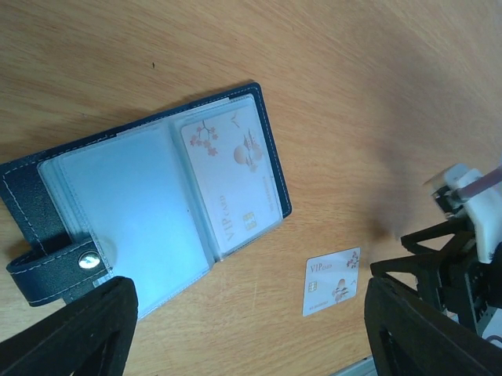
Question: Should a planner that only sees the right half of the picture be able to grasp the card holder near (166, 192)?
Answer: no

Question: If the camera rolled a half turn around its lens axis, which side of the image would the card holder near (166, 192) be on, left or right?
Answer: right

